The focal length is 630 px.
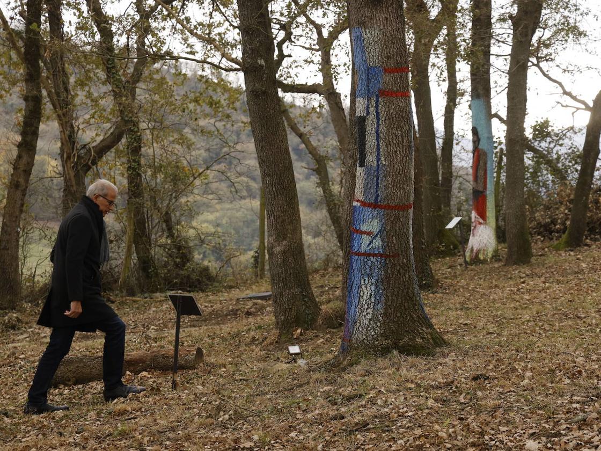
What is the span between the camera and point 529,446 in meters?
3.96

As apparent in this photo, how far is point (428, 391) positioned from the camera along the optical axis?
5.38 m

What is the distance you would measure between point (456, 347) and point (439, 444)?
2.70 meters

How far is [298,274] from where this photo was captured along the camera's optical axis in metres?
8.88

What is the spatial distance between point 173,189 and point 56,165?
3169 millimetres

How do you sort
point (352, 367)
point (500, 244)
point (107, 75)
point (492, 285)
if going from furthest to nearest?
point (500, 244) → point (107, 75) → point (492, 285) → point (352, 367)

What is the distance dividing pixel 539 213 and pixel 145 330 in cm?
1327

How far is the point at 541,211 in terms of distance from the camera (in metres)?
19.8

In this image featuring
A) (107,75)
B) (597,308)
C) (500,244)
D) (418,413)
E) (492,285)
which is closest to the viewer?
(418,413)

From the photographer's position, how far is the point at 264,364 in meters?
7.69

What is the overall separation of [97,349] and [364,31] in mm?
6218

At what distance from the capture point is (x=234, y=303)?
14464 mm

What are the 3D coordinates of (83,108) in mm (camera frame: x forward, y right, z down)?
(16837, -5758, -3104)

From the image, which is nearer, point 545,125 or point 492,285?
point 492,285

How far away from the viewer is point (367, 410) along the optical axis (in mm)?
5071

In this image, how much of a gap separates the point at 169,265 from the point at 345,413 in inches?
552

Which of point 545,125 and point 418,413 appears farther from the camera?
point 545,125

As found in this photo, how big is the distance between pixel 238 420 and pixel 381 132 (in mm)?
3054

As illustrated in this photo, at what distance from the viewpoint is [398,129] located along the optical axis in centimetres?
635

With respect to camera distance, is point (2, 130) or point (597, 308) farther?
point (2, 130)

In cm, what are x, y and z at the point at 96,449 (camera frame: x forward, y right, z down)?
(505, -163, 179)

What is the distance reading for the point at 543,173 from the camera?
21.8 metres

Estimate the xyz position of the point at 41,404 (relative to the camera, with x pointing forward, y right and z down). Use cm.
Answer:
(616, -252, 174)
